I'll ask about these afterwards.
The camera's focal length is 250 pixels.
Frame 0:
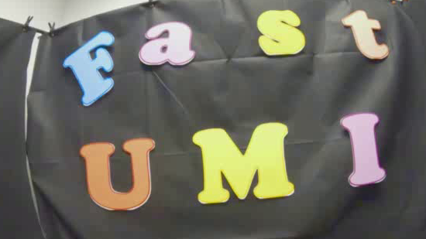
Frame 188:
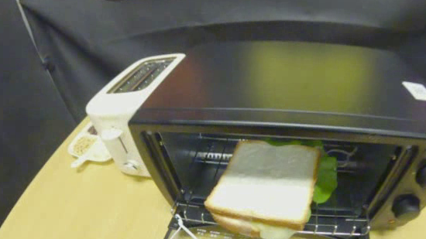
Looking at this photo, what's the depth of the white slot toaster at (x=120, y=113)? Maybe 0.31 m.
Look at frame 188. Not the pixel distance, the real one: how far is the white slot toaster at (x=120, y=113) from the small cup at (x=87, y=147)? Around 0.23 m, point to point.
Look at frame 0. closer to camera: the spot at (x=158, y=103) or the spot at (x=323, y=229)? Closer: the spot at (x=323, y=229)
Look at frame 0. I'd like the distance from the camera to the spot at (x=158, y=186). It's about 0.87 m away.
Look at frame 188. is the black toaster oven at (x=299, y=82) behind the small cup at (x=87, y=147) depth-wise No
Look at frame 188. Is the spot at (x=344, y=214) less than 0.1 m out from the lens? No
